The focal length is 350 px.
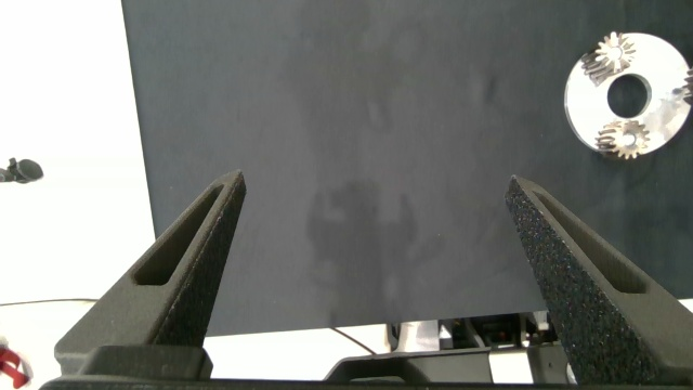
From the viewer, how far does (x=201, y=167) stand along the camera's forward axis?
42.7 centimetres

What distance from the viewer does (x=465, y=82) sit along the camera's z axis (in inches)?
16.15

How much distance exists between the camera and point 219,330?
0.448 m

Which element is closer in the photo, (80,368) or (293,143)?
(80,368)

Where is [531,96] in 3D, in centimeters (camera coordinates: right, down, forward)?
(21.5, -11.4, 40.7)

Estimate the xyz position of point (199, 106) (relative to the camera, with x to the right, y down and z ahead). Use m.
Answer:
(-0.176, -0.105, 0.420)

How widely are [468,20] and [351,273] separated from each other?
1.081ft

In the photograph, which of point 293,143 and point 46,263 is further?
point 46,263

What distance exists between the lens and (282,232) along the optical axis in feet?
1.414

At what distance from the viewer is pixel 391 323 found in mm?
439

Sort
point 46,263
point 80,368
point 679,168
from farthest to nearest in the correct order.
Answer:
point 46,263, point 679,168, point 80,368

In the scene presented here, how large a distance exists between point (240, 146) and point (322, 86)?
0.121m

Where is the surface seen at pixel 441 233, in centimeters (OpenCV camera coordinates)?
(11.5, 4.7, 42.7)

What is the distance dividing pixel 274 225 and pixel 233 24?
243mm

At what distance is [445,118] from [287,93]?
18.9 centimetres

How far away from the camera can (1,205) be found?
1.313 m

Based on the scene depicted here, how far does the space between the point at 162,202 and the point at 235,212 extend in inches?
14.38

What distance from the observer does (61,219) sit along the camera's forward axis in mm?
1346

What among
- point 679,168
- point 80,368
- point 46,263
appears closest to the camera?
point 80,368

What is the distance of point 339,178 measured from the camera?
424 mm

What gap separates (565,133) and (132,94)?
0.519m

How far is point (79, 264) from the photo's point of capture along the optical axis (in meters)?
1.362

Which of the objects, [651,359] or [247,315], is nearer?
[651,359]
